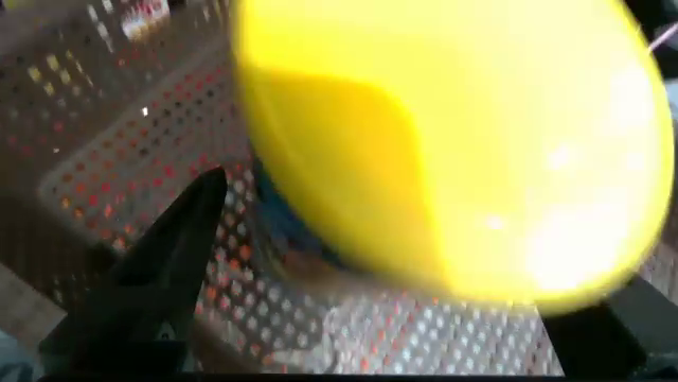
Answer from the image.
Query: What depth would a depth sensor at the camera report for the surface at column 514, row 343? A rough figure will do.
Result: I'd estimate 28 cm.
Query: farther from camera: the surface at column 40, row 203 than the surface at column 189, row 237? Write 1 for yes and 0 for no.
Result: 1
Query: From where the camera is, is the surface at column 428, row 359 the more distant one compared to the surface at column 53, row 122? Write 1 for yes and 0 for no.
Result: 1
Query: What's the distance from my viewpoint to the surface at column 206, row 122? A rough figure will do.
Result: Looks like 28 cm.
